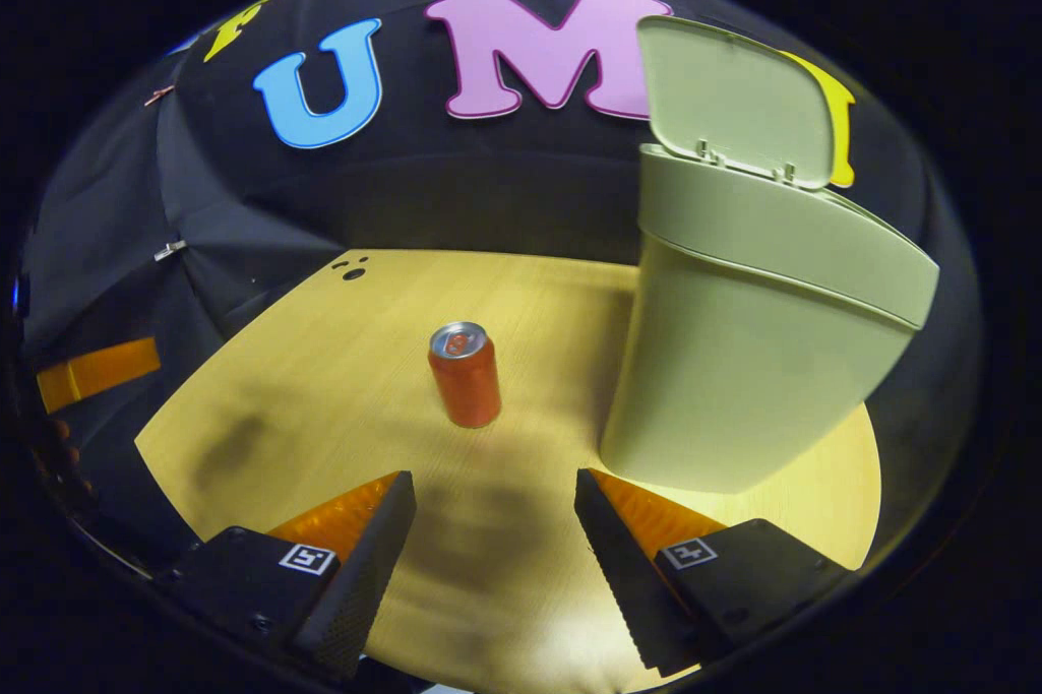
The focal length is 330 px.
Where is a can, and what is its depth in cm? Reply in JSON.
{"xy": [464, 365], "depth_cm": 27.9}
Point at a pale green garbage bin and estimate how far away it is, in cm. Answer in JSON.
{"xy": [726, 324], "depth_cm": 13.0}
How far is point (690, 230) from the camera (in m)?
0.11
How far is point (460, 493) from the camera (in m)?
0.28
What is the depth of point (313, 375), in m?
0.43
